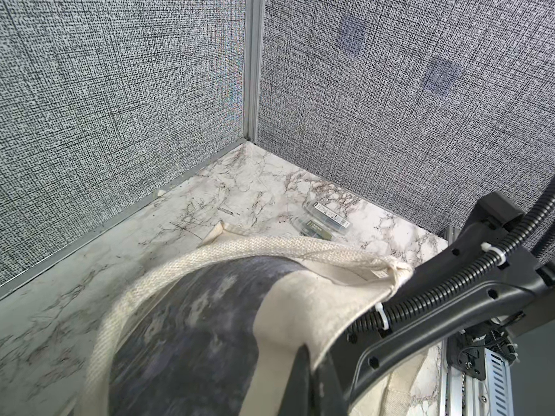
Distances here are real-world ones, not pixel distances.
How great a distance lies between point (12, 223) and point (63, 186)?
8.1cm

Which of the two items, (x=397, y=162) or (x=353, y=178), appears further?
(x=353, y=178)

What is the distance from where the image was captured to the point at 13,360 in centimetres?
37.2

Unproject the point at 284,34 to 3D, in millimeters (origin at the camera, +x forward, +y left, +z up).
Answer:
(659, -23, 421)

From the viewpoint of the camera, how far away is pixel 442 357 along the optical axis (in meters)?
0.436

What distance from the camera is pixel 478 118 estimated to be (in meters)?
0.525

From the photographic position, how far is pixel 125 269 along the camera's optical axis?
0.481m

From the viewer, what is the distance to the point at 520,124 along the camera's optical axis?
19.30 inches

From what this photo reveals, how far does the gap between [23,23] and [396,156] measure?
71.8 centimetres

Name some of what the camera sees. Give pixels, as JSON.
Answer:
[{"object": "loop handle", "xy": [211, 252]}]

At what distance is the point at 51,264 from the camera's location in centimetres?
47.2

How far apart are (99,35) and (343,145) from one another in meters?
0.565

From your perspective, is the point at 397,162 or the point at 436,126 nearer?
the point at 436,126

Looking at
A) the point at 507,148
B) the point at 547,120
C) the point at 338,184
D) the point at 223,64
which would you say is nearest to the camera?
the point at 547,120

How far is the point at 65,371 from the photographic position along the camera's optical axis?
1.212 ft

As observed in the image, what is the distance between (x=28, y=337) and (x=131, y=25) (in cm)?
47.8

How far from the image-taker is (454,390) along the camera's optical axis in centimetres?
39.6

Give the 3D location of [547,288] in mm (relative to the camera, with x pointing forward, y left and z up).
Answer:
(163, -200, -56)
